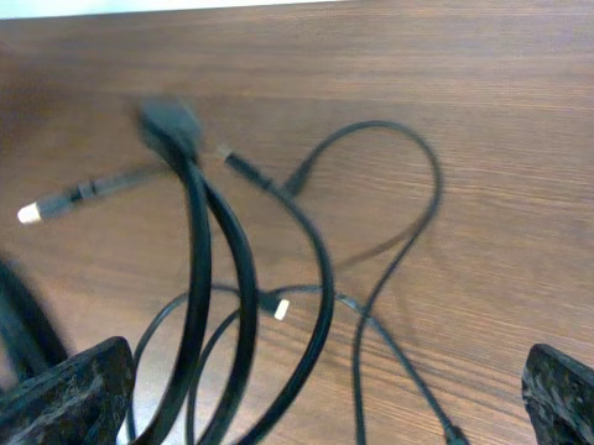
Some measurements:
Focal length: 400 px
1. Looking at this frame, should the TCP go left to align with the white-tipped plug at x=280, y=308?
yes
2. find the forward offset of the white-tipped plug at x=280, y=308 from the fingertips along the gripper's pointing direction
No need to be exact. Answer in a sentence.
Along the tool axis, the white-tipped plug at x=280, y=308 sits beyond the tool tip by 0.25 m.
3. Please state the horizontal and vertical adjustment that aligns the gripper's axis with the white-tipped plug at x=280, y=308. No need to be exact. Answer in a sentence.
The sideways and vertical offset from the gripper's axis to the white-tipped plug at x=280, y=308 is 0.05 m left and 0.17 m down.
